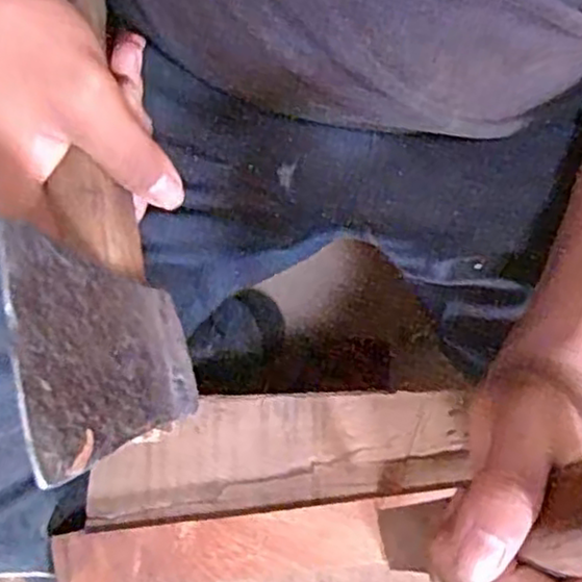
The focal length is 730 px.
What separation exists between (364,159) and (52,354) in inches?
8.84

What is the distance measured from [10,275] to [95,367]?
0.148 ft

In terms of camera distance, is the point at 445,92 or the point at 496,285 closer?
the point at 445,92

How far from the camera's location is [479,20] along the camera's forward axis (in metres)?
0.284

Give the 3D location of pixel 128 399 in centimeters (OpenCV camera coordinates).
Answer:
(-5.7, 3.8, 25.8)

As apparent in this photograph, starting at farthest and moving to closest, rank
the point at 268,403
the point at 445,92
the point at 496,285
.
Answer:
the point at 268,403 > the point at 496,285 > the point at 445,92

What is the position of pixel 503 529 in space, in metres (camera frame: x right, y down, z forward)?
(0.062, 0.070, 0.210)

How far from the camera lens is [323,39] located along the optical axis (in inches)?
11.65

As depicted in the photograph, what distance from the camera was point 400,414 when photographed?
1.414ft

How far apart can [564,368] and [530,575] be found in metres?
0.092

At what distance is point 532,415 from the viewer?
22.7 centimetres

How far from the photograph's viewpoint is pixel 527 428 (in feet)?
0.734

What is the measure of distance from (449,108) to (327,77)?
5.6 cm

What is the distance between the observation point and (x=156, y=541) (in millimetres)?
401

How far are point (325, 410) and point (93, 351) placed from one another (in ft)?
0.687

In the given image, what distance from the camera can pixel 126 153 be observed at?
0.940ft

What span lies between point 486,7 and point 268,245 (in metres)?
0.184

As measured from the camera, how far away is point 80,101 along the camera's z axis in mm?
268

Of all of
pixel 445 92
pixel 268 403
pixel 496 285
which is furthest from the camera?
pixel 268 403

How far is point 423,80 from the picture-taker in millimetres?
307

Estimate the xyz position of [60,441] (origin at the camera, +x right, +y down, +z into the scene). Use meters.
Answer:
(-0.067, 0.044, 0.214)
